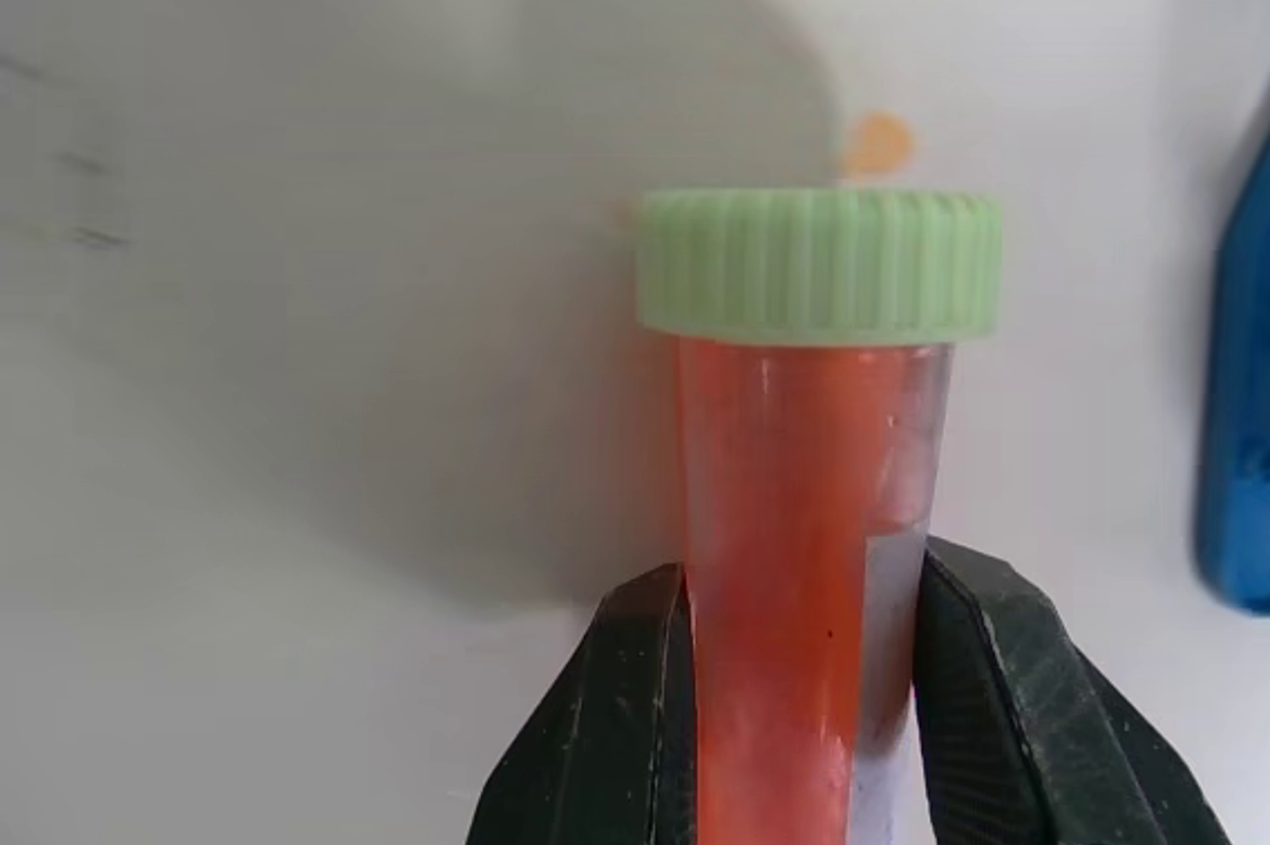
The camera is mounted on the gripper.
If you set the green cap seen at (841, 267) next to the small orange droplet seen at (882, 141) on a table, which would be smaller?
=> the small orange droplet
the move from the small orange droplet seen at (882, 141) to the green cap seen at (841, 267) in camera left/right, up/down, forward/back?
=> 0.8 centimetres left, 1.9 centimetres down and 2.3 centimetres back
